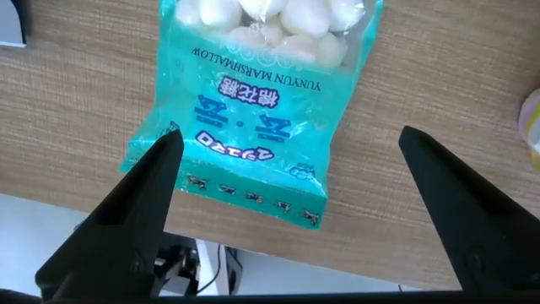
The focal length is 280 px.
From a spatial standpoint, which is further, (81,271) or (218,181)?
(218,181)

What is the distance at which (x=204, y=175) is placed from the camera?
7.17 inches

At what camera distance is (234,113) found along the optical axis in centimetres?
15.4

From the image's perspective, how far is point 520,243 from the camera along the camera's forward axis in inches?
2.60

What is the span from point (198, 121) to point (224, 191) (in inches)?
2.04

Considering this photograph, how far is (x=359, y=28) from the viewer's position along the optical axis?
0.160 m

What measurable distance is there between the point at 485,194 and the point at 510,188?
0.175m

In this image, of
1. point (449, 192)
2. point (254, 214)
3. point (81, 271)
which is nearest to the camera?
point (81, 271)

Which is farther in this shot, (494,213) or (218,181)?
(218,181)

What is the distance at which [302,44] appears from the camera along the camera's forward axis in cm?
14.7

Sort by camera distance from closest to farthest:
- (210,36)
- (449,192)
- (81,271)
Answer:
(81,271) → (449,192) → (210,36)

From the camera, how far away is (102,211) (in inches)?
3.01

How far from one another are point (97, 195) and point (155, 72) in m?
0.118

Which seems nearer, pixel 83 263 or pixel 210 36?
pixel 83 263

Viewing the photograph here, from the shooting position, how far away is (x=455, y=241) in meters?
0.087

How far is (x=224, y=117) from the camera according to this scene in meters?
0.155

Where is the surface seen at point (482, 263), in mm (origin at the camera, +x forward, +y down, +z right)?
(76, 31, 58)

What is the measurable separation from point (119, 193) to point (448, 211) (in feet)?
0.338

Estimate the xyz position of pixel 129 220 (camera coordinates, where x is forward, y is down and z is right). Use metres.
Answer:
(0.075, 0.019, -0.038)

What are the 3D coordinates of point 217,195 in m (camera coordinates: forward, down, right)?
(0.184, 0.028, -0.035)

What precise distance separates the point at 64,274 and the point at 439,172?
0.110 metres

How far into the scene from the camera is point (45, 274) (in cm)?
6.1

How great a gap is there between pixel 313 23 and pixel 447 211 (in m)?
0.109
